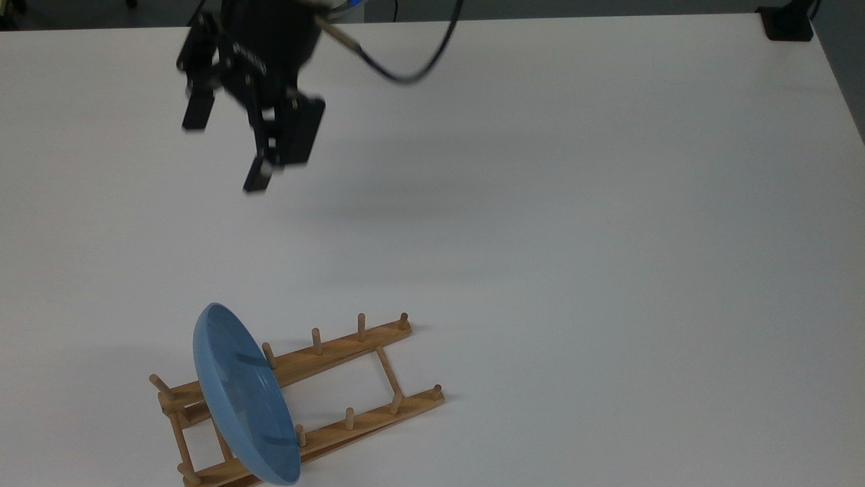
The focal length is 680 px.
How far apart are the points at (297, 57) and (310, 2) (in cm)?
4.2
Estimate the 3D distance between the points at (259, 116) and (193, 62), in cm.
9.8
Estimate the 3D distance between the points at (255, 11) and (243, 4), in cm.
1.2
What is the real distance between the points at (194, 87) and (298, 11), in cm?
13.8
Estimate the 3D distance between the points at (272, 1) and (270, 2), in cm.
0.2
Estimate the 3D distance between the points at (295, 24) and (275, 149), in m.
0.095
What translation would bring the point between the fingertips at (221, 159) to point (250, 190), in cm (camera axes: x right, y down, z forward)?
3.0, 3.1, -2.5
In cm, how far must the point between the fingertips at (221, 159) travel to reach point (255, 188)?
5.5
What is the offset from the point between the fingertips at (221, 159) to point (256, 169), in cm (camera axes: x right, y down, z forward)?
3.7, 1.5, -3.8
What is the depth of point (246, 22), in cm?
49.4
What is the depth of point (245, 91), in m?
0.534
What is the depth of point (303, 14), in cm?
49.3
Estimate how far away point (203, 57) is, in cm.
59.6
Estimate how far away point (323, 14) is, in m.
0.506
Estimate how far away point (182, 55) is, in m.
0.583
